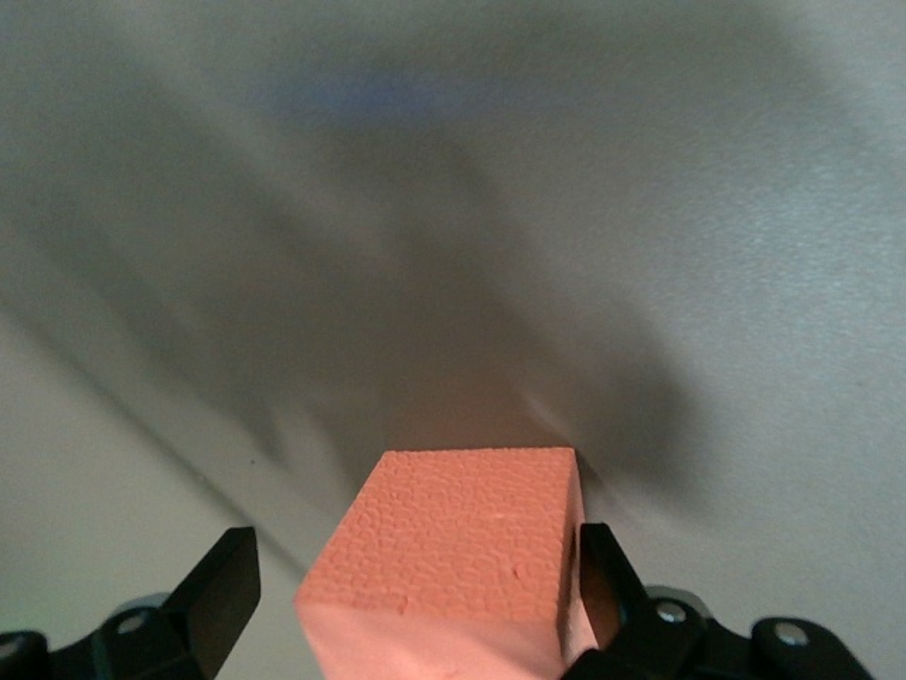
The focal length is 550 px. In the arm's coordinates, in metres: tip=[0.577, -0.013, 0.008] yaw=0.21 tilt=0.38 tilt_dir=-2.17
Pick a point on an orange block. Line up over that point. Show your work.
Orange block: at (442, 577)
Where the gripper would land: (434, 512)
Gap right in the picture ≈ 0.017 m
Gap up in the picture ≈ 0.023 m, after correcting for the viewing angle (in raw pixels, the point is below the landing spot)
Picture right, in the arm's axes = (cos(yaw), sin(yaw)) = (cos(0.21), sin(0.21)) = (0.978, 0.208)
Picture up, in the arm's axes = (-sin(yaw), cos(yaw)) = (-0.208, 0.978)
Move = gap right * picture right + gap up * picture up = 0.017 * (0.978, 0.208) + 0.023 * (-0.208, 0.978) = (0.012, 0.026) m
Target = tip + move = (0.577, -0.013) + (0.012, 0.026) = (0.589, 0.013) m
Distance to move = sqrt(0.012^2 + 0.026^2) = 0.029 m
Already lined up (within 0.02 m)? 0.029 >= 0.02, so no
